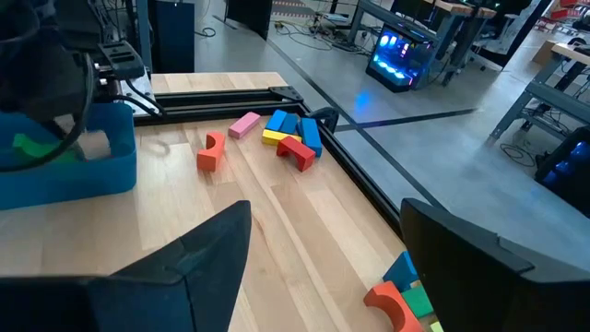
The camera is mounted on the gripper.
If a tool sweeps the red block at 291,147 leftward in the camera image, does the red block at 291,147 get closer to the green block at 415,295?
no
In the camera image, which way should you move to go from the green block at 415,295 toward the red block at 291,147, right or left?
left
